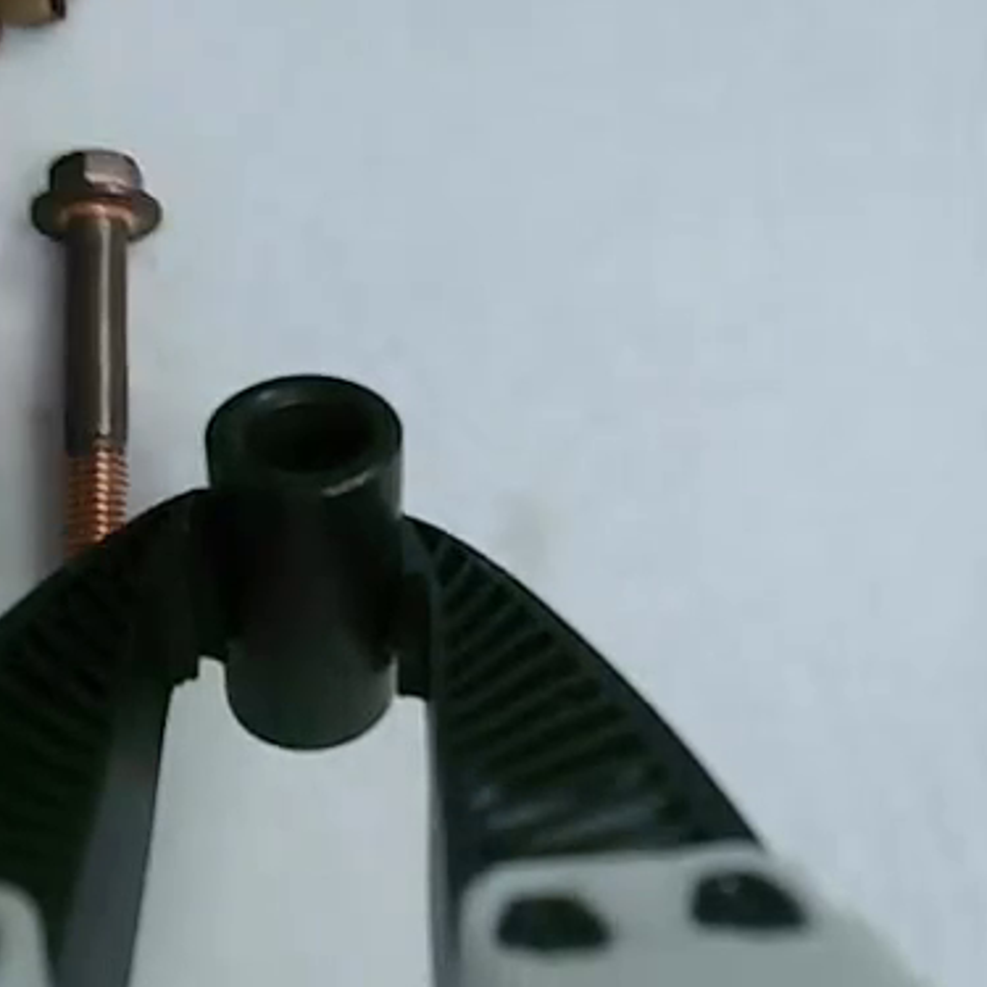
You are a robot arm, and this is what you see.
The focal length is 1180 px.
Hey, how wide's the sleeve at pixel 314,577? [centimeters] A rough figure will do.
I'd say 2 centimeters.
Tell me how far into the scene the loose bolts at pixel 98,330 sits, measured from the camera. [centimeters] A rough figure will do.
Looks like 18 centimeters.
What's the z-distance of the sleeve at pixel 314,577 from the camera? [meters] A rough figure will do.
That's 0.12 meters.
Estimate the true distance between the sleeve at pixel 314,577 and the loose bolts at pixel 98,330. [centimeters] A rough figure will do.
My estimate is 8 centimeters.
